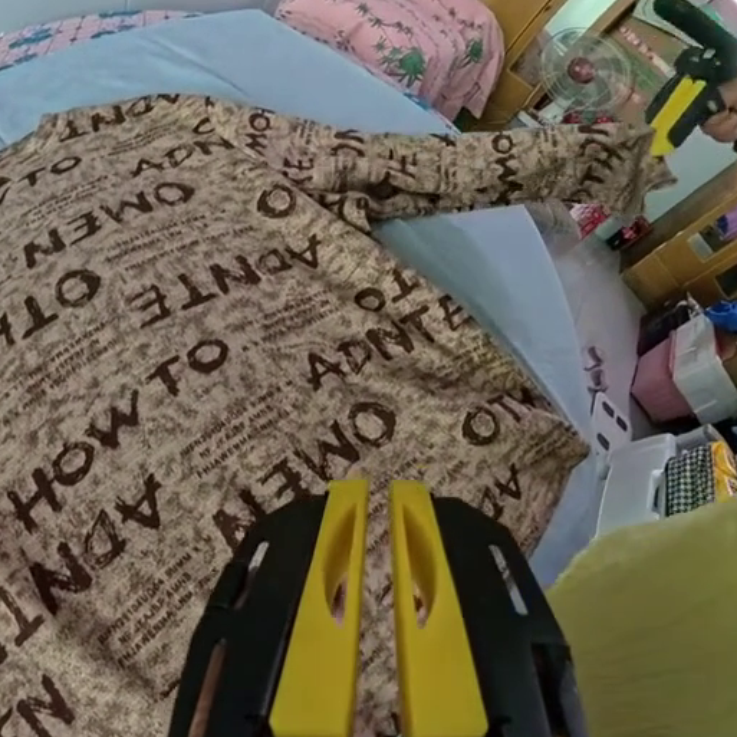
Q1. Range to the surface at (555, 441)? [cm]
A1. 48.3

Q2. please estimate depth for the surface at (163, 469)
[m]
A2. 0.318

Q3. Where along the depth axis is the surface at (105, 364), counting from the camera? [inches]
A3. 13.5

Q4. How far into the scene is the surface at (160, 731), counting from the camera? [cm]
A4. 20.5

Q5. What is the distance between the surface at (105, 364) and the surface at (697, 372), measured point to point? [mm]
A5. 3024

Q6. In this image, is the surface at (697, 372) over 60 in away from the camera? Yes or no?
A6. yes

